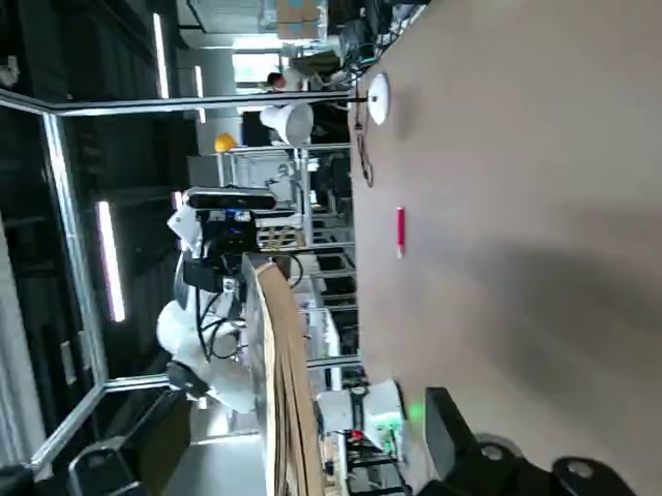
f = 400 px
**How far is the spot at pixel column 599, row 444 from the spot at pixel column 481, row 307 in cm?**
25.1 centimeters

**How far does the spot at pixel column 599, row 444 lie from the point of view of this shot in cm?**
39.4 centimeters

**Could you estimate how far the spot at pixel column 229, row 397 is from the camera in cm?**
101.7 centimeters

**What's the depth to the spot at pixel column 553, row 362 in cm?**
45.7 centimeters

